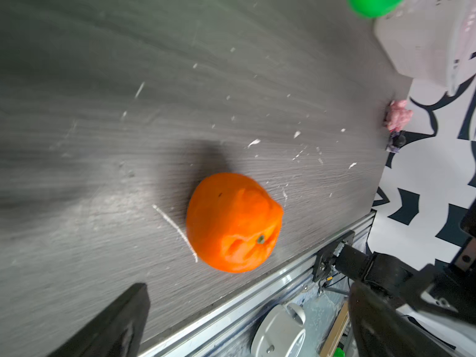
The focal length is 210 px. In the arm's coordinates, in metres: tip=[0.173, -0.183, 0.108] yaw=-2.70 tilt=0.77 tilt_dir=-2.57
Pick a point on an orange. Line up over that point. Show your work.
Orange: at (234, 223)
Spot straight below the gripper: (156, 213)
Offset right in the picture: about 0.028 m
Offset up in the picture: about 0.006 m (measured in the arm's xy plane; from this camera angle, the point appears below the landing spot)
Picture right, in the arm's axes = (cos(yaw), sin(yaw)) = (cos(-2.70), sin(-2.70)) = (-0.904, -0.427)
Picture up, in the arm's axes = (-sin(yaw), cos(yaw)) = (0.427, -0.904)
Move = offset right * picture right + offset up * picture up = 0.028 * (-0.904, -0.427) + 0.006 * (0.427, -0.904) = (-0.023, -0.017) m
Goal = tip + move = (0.173, -0.183) + (-0.023, -0.017) = (0.150, -0.200) m
Distance to move = sqrt((-0.023)^2 + (-0.017)^2) = 0.029 m
Lined up to begin with (within 0.02 m)? 0.029 >= 0.02, so no
